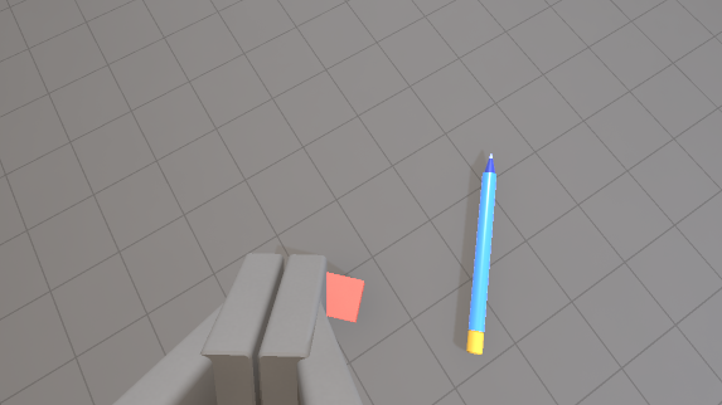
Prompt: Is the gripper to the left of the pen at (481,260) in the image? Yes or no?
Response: yes

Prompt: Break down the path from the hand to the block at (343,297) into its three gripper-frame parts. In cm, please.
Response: Go 0.3 cm right, 11.4 cm down and 14.1 cm forward.

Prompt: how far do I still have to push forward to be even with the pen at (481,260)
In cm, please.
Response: Estimated 17.2 cm.

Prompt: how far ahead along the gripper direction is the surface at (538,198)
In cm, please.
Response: 21.1 cm.

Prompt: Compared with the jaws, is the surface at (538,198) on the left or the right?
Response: The answer is right.

